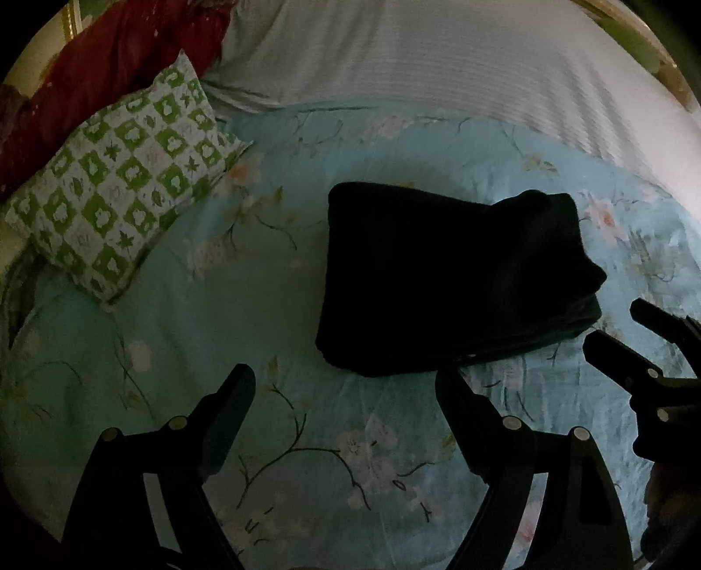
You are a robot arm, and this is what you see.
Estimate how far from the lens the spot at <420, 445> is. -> ~16.9 cm
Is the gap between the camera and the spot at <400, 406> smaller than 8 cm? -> No
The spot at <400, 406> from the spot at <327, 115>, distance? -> ~46.0 cm
